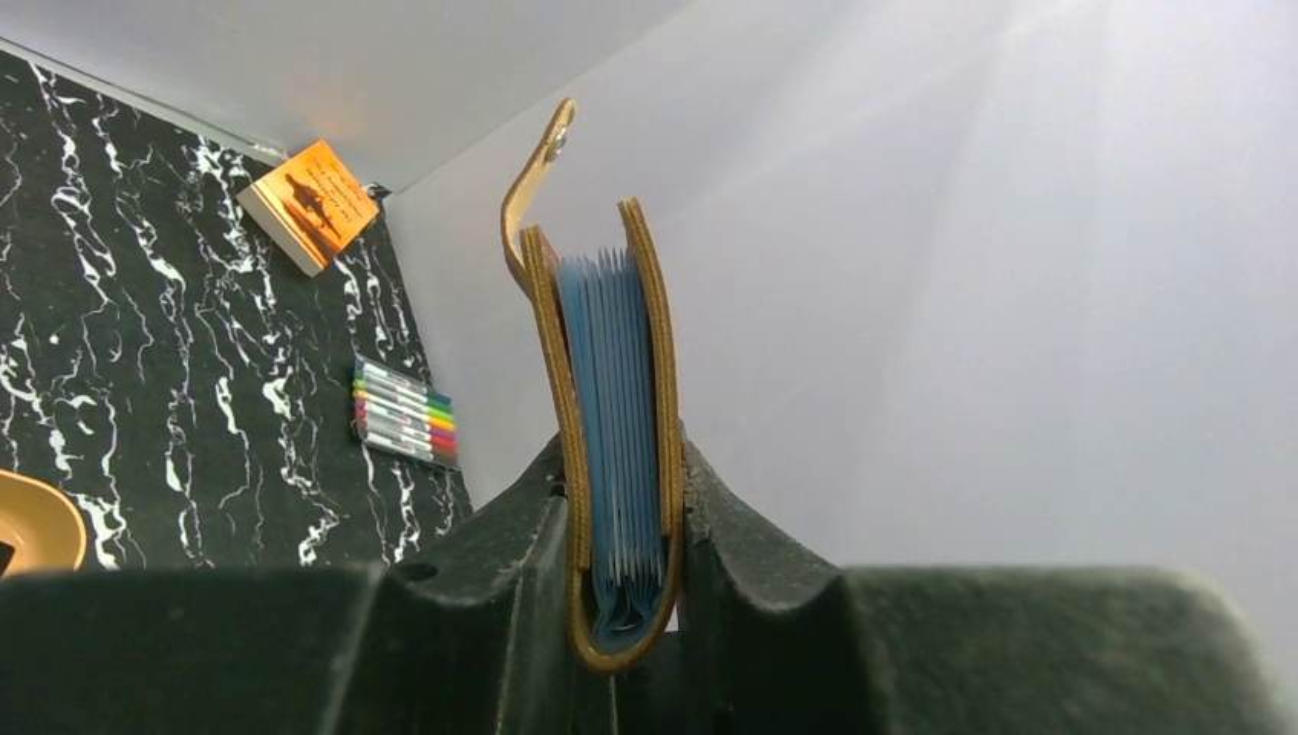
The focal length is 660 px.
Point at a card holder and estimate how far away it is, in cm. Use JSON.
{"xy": [597, 294], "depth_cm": 11.6}
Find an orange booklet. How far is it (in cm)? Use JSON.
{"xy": [308, 202], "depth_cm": 73.8}
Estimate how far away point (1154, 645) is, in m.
0.031
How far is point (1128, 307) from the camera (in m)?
0.580
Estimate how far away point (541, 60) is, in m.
0.803
